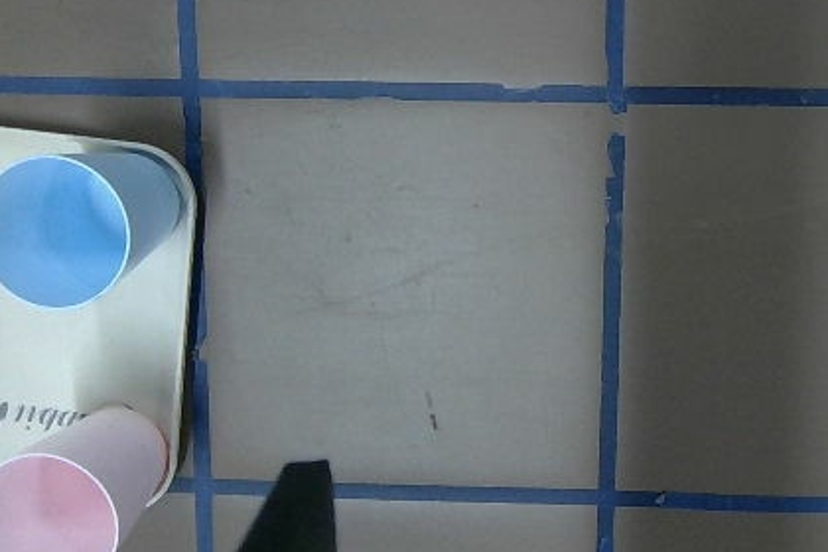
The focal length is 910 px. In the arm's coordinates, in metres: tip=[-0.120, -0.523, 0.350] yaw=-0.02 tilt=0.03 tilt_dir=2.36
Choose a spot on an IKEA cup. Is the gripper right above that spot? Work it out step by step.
IKEA cup: pixel (69, 221)
Going straight down, the gripper lands at: (580, 191)
Offset right in the picture ≈ -0.281 m
Offset up in the picture ≈ -0.008 m
Picture right, in the arm's axes = (cos(yaw), sin(yaw)) = (cos(-0.02), sin(-0.02)) = (1.000, -0.020)
Picture up, in the arm's axes = (-sin(yaw), cos(yaw)) = (0.020, 1.000)
Move = offset right · picture right + offset up · picture up = -0.281 · (1.000, -0.020) + (-0.008) · (0.020, 1.000) = (-0.281, -0.002) m
New position = tip + move = (-0.120, -0.523) + (-0.281, -0.002) = (-0.401, -0.525) m
Distance to move = √((-0.281)² + (-0.002)²) = 0.281 m
Lined up (within 0.02 m)? 0.281 ≥ 0.02, so no
